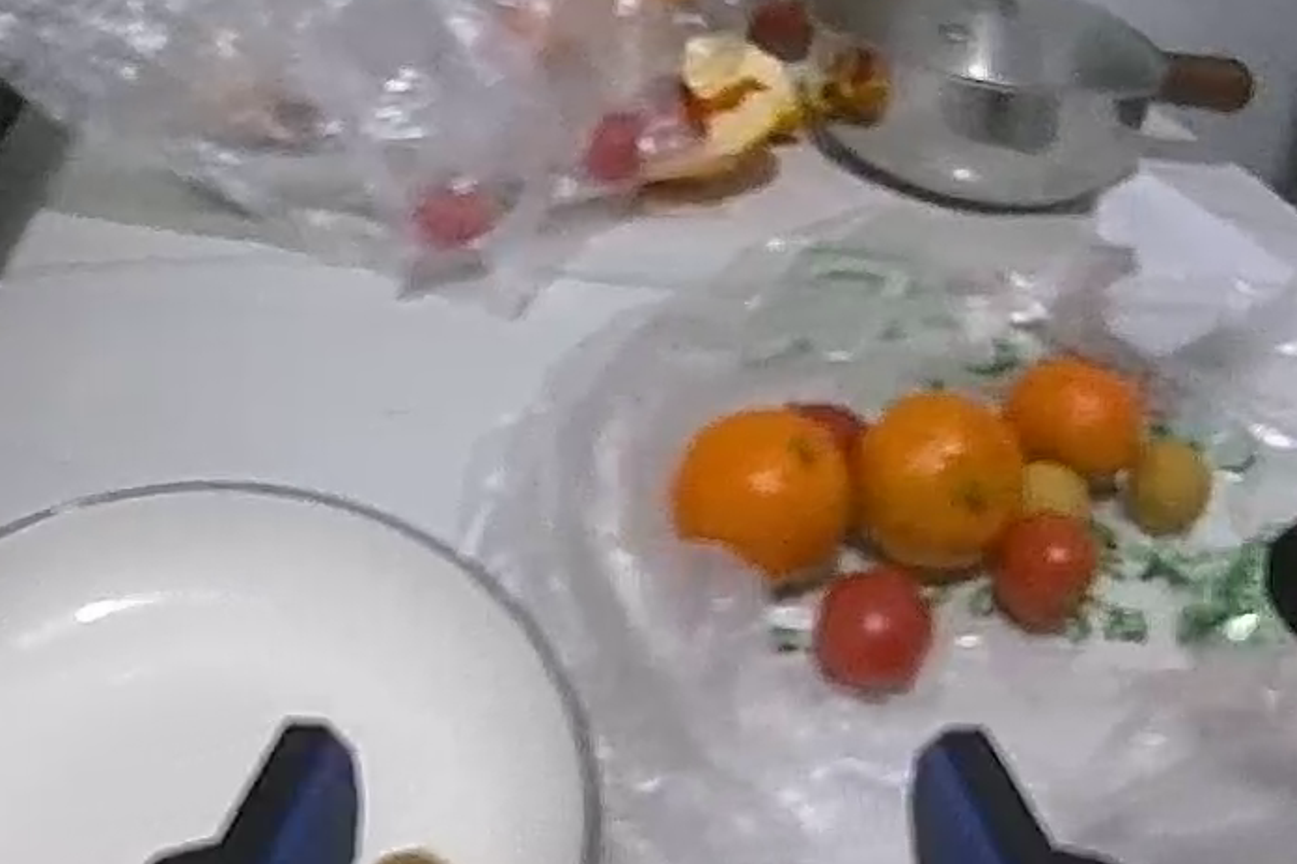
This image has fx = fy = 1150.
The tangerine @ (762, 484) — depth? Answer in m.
0.265 m
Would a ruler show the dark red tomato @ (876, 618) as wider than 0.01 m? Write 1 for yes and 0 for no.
1
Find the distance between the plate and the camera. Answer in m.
0.236 m
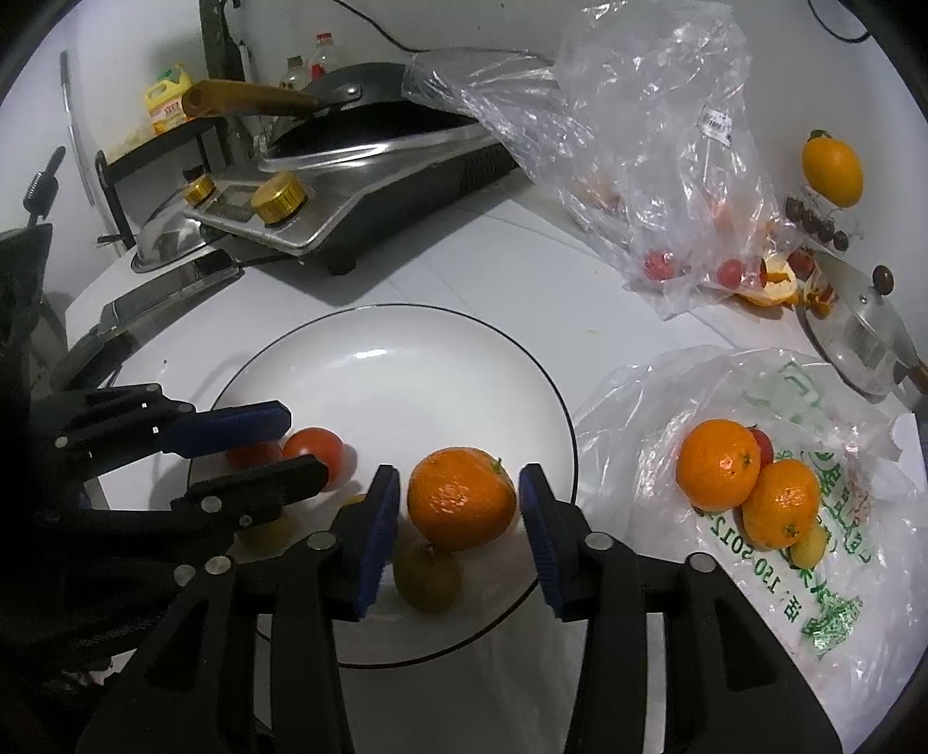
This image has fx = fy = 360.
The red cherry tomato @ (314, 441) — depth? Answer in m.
0.140 m
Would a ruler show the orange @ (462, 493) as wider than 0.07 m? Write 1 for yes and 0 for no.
0
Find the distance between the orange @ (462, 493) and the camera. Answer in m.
0.111 m
